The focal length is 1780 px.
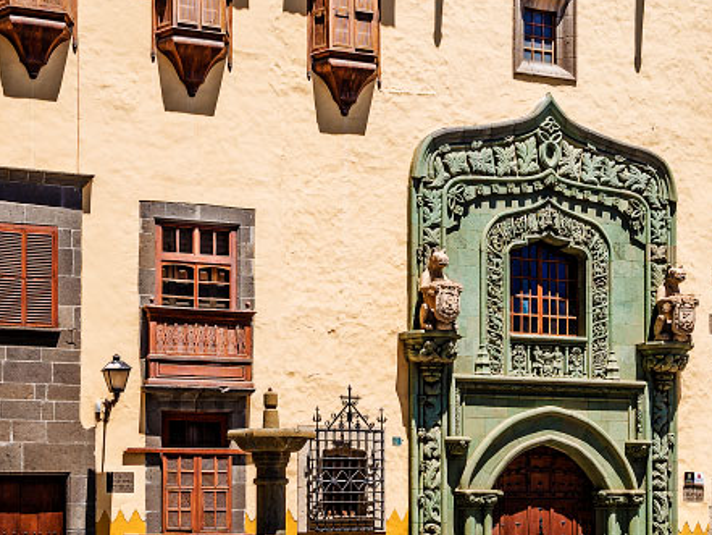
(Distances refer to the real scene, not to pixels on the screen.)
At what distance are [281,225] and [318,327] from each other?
1.44 m

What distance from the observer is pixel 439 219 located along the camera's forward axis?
2460cm

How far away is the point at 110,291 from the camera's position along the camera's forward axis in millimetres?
22367

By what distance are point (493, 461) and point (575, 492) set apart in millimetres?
1741

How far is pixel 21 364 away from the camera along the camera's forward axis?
857 inches

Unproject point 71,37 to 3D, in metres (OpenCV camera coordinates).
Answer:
(-3.57, -2.88, 22.30)

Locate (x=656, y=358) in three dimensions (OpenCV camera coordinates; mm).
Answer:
(4332, 1301, 25733)

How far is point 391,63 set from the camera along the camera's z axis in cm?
2443

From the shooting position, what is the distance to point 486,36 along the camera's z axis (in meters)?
25.2

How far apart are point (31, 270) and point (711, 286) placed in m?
10.4

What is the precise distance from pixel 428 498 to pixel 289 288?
3437mm

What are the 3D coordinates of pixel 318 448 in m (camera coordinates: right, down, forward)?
(-0.49, 2.37, 23.44)

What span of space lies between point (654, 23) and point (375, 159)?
5.12 meters

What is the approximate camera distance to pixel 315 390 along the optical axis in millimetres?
23545

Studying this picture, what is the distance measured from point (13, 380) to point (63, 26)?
14.4 ft

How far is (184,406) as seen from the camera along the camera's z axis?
22614 mm

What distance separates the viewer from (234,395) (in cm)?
2287

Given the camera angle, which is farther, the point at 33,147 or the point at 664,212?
the point at 664,212

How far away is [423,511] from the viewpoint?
24.0 meters
